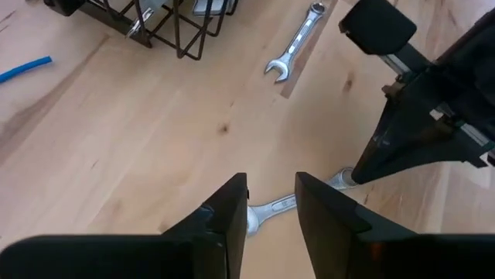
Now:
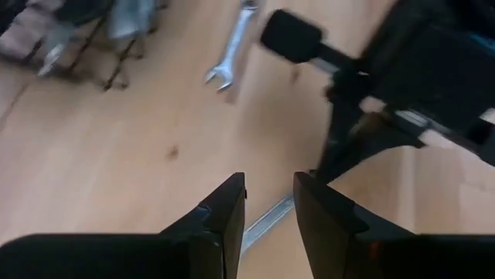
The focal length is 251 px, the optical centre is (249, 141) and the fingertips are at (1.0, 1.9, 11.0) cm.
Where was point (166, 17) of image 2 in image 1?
[240, 4]
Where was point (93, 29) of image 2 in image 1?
[177, 1]
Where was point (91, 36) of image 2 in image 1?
[174, 8]
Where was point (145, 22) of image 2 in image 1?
[228, 3]
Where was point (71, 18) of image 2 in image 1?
out of view
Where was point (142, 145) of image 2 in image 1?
[199, 116]
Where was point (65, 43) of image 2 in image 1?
[155, 7]
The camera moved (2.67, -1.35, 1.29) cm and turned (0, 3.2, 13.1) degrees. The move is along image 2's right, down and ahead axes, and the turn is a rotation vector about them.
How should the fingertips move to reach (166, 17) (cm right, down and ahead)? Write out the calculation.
In image 1: (240, 4)
Lens distortion: small
With the camera's turn undone = (240, 4) rotated by (0, -3.2, -13.1) degrees = (195, 10)
Shift in x = 195 - 166 = 29 px
Pixels from centre = 195 - 249 = -54 px
Depth = (focal length × move right - pixels from centre × move ahead) / shift = (251 × 2.67 - (-54) × 1.29) / 29 = (670.17 - (-69.66)) / 29 = 739.83 / 29 = 25.5 cm
Right of the camera = (x - centre x) × depth / focal length = (166 - 249) × 25.5 / 251 = -8.4 cm
Down from the camera = (y - centre y) × depth / focal length = (17 - 141) × 25.5 / 251 = -12.6 cm
Offset = (right, down, depth) - fingertips = (-8.4, -12.6, 25.5) - (1.0, 1.9, 11.0) = (-9.4, -14.5, 14.5) cm
Between the fingers? no
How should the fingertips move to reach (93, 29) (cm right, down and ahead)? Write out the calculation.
In image 1: (177, 1)
Lens distortion: small
With the camera's turn undone = (177, 1) rotated by (0, -3.2, -13.1) degrees = (131, 20)
Shift in x = 131 - 93 = 38 px
Pixels from centre = 131 - 249 = -118 px
Depth = (focal length × move right - pixels from centre × move ahead) / shift = (251 × 2.67 - (-118) × 1.29) / 38 = (670.17 - (-152.22)) / 38 = 822.39 / 38 = 21.6 cm
Right of the camera ≈ -13.6 cm
Down from the camera ≈ -9.8 cm
Offset = (right, down, depth) - fingertips = (-13.6, -9.8, 21.6) - (1.0, 1.9, 11.0) = (-14.6, -11.7, 10.6) cm
Between the fingers? no
